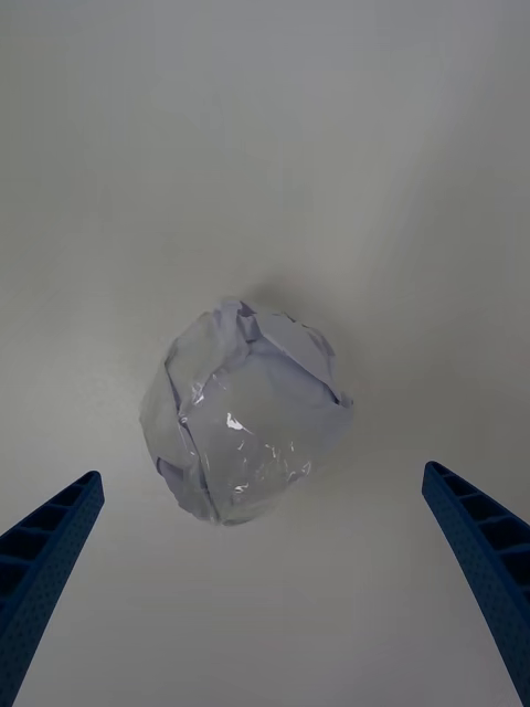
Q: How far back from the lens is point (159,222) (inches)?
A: 7.8 in or so.
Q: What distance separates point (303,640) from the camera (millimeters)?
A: Around 207 mm.
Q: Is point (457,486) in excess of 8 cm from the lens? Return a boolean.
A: True
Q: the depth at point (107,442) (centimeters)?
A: I'd estimate 20.3 cm.
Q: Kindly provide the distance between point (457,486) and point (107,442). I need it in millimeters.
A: I'd say 151 mm.
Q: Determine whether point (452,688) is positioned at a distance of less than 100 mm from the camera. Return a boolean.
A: False
